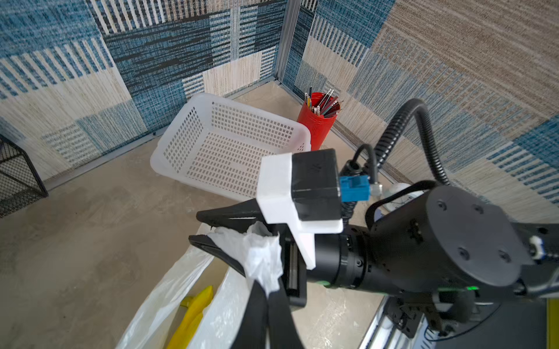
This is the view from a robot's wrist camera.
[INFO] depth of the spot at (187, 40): 515 millimeters
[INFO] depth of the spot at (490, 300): 167 millimeters
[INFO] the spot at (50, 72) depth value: 370 millimeters
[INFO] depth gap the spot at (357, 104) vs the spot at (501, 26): 305 millimeters
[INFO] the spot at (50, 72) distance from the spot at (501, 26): 888 millimeters
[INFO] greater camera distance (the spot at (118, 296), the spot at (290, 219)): the spot at (118, 296)
